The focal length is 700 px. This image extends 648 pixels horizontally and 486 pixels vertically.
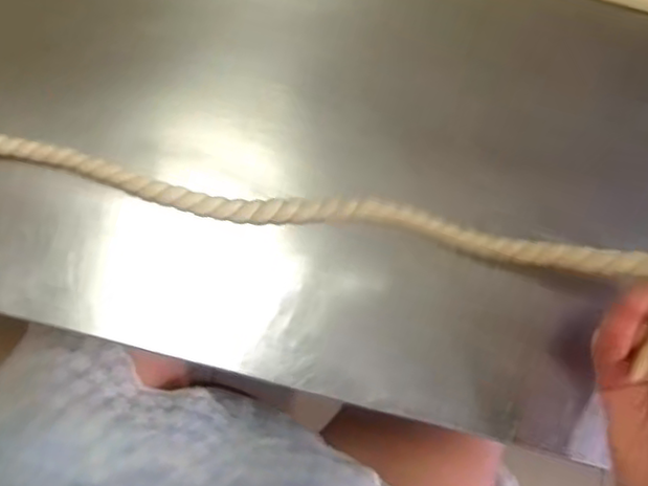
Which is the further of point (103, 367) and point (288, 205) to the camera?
point (103, 367)

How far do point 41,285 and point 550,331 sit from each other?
1.042 ft

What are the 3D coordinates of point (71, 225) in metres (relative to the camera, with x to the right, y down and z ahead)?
(-0.157, -0.011, 0.412)

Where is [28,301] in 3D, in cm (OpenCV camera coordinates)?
(-18.2, 3.6, 40.5)

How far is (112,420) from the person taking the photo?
19.93 inches

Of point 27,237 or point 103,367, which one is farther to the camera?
point 103,367

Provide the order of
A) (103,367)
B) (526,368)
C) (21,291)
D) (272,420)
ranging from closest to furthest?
1. (21,291)
2. (526,368)
3. (103,367)
4. (272,420)

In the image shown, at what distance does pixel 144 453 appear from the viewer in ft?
1.683

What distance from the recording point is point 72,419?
0.496 metres

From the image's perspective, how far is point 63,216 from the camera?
410 millimetres

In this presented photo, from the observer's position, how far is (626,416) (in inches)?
16.18

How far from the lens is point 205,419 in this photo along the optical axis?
553mm

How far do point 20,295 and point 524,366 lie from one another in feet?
1.037

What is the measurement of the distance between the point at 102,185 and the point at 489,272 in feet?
0.816

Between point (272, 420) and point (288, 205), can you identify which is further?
point (272, 420)

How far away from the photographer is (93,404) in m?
0.503

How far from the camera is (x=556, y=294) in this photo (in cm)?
46.2

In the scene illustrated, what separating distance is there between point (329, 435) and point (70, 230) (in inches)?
14.95

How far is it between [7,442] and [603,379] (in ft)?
1.338

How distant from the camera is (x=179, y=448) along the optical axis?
53.2cm

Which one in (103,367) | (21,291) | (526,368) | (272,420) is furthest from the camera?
(272,420)

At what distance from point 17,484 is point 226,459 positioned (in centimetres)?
16.1

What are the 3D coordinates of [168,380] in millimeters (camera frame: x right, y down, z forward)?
(-135, 118, 582)
